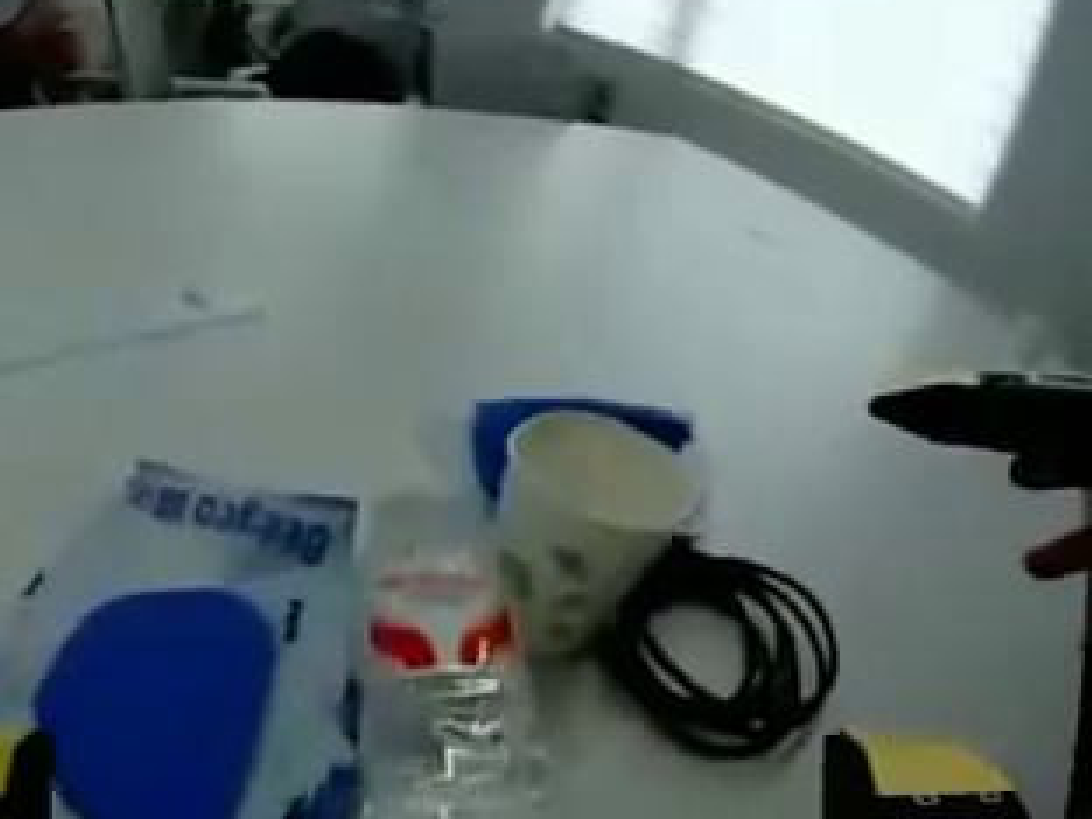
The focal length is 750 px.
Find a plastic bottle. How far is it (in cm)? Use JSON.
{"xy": [439, 705], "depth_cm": 20.8}
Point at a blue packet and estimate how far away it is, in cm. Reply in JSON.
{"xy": [176, 712], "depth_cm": 21.7}
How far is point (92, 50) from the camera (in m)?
1.683
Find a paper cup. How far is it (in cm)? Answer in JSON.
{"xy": [589, 523], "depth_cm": 25.6}
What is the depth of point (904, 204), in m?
1.841
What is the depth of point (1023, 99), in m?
1.512
